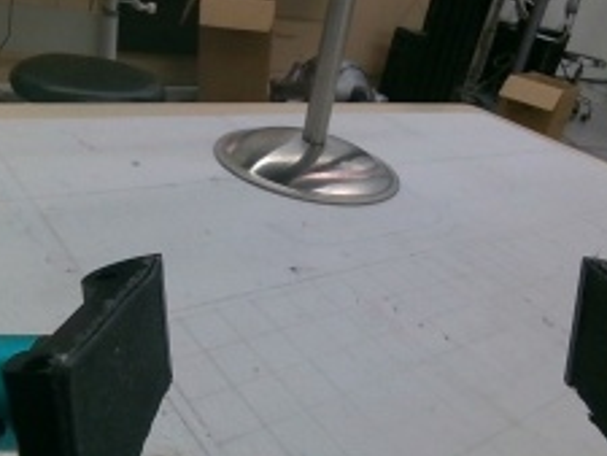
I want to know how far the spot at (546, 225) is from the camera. 461 millimetres
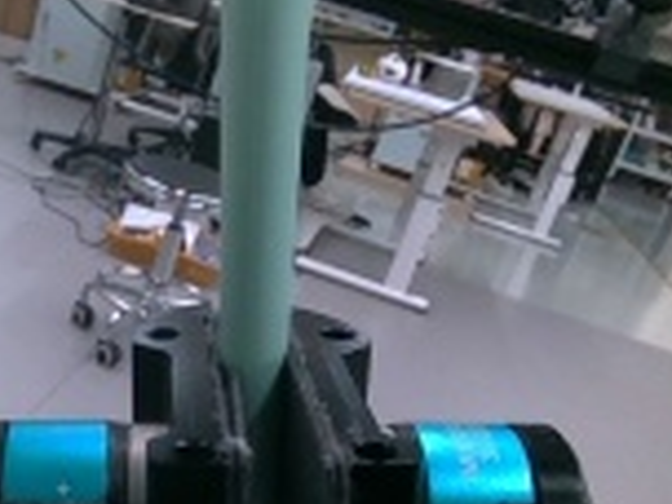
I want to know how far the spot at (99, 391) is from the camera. 2099 millimetres
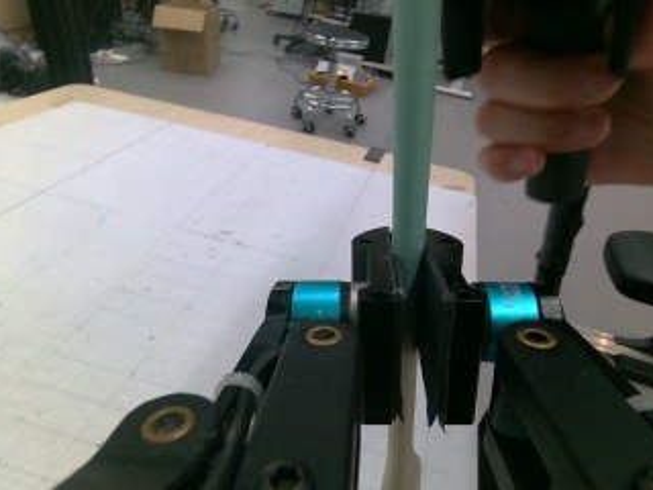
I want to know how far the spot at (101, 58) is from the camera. 2853 millimetres
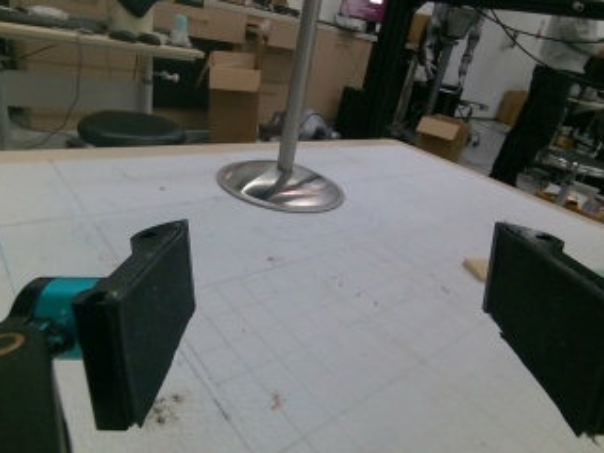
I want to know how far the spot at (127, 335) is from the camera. 66 millimetres
